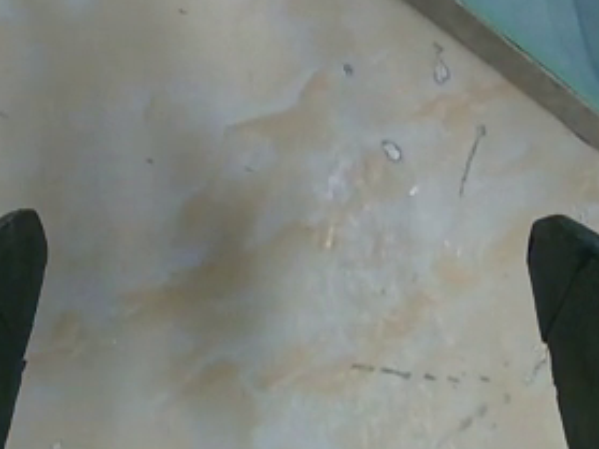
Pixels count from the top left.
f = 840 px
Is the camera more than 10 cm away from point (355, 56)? Yep
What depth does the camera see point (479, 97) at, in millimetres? ~213 mm
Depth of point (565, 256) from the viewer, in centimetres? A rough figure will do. ~13 cm
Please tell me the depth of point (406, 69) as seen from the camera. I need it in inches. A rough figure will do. ~8 in
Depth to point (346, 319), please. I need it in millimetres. ~206 mm
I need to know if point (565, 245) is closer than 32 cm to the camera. Yep
